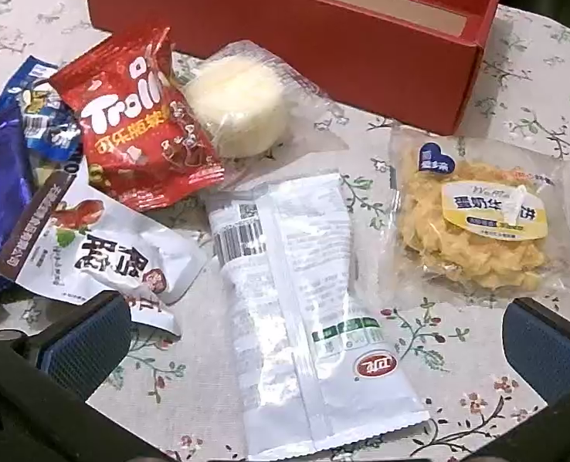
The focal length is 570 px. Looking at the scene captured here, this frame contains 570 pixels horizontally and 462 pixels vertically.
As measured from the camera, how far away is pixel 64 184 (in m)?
0.273

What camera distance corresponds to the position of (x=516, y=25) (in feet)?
1.517

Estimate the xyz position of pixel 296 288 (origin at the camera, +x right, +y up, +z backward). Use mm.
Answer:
(5, -25, -253)

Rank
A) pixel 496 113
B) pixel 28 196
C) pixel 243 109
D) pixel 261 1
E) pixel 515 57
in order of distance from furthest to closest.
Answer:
pixel 515 57, pixel 496 113, pixel 261 1, pixel 243 109, pixel 28 196

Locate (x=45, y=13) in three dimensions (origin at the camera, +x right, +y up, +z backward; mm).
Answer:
(-201, 174, -424)

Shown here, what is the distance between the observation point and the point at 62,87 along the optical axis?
301mm

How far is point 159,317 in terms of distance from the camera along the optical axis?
0.253 m

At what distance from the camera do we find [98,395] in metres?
0.236

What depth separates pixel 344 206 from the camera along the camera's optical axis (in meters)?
0.282

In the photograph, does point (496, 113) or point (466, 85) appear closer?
point (466, 85)

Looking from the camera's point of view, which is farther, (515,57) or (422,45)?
(515,57)

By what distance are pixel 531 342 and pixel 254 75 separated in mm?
239

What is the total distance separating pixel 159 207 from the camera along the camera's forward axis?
28.6 centimetres

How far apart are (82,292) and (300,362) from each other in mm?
101

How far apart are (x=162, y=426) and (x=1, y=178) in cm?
14.6

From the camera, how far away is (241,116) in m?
0.300

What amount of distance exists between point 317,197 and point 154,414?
131 mm
